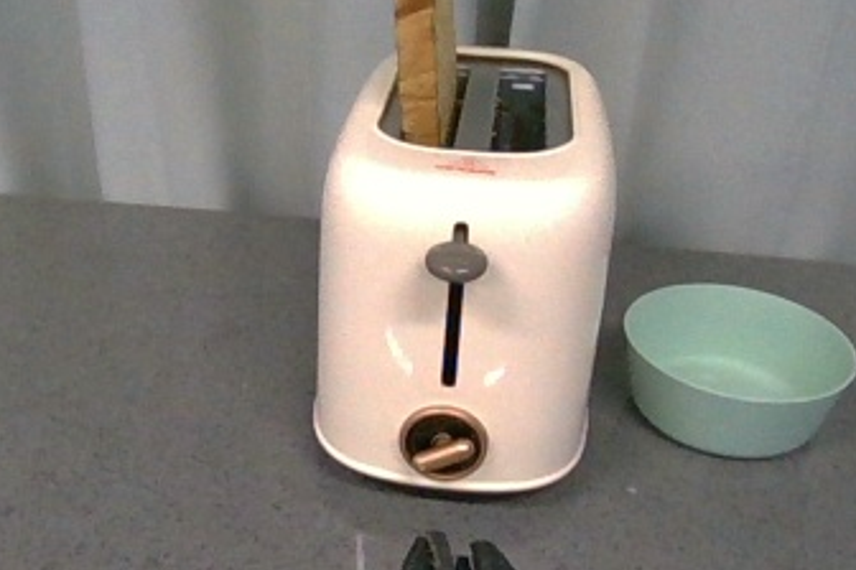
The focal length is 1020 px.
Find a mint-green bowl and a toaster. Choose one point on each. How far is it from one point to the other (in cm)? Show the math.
Mint-green bowl: at (740, 372), depth ≈ 58.1 cm
Toaster: at (467, 250), depth ≈ 39.1 cm
Gap across the image ≈ 18.4 cm
Depth gap = 58.1 - 39.1 = 19.0 cm
Total distance = sqrt(gap across the image^2 + depth gap^2) = sqrt(18.4^2 + 19.0^2) = 26.4 cm
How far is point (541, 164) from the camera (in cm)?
41.9
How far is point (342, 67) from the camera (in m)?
0.688
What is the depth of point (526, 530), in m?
0.469
